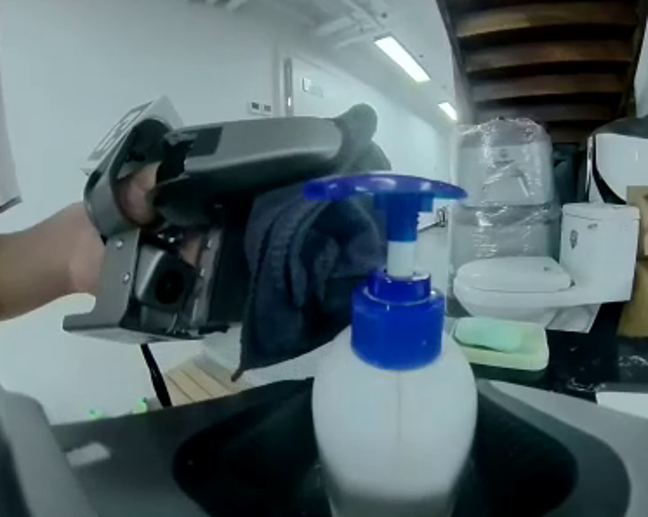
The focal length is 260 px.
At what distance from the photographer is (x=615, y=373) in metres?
0.16

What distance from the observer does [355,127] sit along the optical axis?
0.13 m

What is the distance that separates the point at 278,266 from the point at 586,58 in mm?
2107

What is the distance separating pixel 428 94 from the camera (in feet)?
11.42

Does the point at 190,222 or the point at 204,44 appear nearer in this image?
the point at 190,222

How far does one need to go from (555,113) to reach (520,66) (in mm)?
531

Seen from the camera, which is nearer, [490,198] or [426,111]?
[490,198]

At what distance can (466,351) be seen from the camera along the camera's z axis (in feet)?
0.88

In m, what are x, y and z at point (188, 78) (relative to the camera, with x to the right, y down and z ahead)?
(-0.909, -1.092, 1.463)

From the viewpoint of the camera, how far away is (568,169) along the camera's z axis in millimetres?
1213

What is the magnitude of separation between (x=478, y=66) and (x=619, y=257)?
1.56 meters

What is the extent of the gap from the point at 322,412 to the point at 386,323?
0.118ft

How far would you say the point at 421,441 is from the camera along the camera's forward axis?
0.06 metres

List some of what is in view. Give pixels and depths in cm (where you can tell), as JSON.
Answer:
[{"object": "cloth", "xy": [303, 264]}, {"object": "soap dispenser", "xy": [391, 448], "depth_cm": 6.1}]

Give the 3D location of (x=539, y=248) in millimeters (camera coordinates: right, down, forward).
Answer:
(979, -43, 944)

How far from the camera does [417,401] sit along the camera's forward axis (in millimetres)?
61

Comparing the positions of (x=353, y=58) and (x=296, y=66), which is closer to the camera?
(x=296, y=66)

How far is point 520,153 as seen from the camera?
35.48 inches
